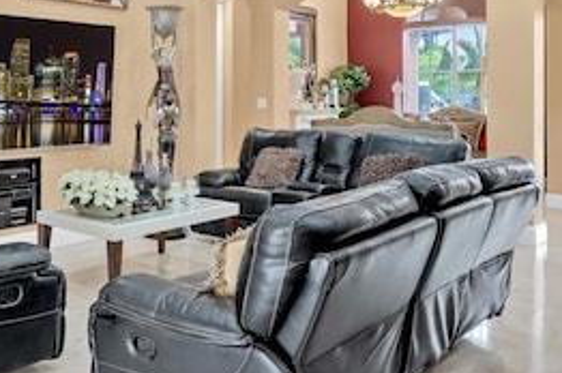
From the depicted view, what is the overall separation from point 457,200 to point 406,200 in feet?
1.41

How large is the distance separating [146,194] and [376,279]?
2444 millimetres

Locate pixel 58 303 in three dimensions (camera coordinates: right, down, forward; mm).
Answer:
(-1001, 528, 3011)

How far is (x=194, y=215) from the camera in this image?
4384mm

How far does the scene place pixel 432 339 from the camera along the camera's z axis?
3.17 meters

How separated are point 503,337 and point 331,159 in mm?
2533

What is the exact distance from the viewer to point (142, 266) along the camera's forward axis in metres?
4.93

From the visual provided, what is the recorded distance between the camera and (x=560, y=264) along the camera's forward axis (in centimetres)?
572

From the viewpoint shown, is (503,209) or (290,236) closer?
(290,236)

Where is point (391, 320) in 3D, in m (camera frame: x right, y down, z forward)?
(0.38, 0.48, 2.74)

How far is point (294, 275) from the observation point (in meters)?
2.09

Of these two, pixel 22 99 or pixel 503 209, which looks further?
pixel 22 99

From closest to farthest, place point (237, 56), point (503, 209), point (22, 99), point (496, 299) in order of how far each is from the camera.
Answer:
point (503, 209)
point (496, 299)
point (22, 99)
point (237, 56)

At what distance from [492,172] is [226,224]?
2.66 m

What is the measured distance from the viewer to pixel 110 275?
14.1 feet

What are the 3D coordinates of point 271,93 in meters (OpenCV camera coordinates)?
(-0.15, -1.17, 8.54)

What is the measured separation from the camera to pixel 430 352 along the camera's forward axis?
3183 mm

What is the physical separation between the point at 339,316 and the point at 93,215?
224 cm

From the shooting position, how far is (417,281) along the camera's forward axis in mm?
2779

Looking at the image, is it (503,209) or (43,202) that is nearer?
(503,209)

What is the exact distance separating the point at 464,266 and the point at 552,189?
579 centimetres

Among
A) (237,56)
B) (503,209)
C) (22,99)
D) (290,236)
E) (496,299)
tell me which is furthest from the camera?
(237,56)

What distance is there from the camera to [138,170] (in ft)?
14.8
